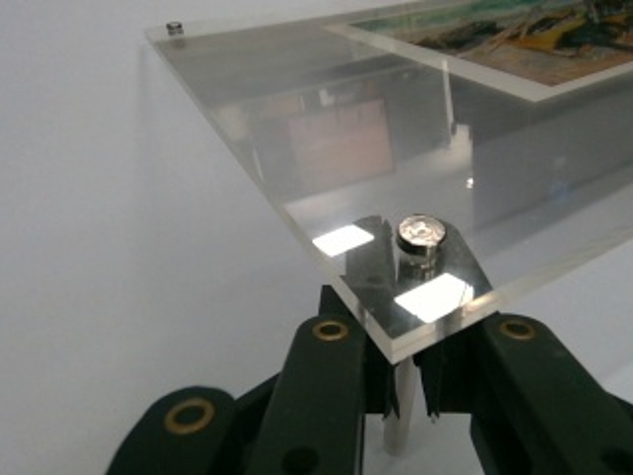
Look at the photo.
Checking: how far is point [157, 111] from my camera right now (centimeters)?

20.2 centimeters

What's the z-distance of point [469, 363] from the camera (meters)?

0.076 meters

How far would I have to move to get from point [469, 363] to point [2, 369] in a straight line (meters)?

0.126 meters

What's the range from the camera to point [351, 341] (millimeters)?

71 millimeters

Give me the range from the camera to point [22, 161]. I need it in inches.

7.1 inches

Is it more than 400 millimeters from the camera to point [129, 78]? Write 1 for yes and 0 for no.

0

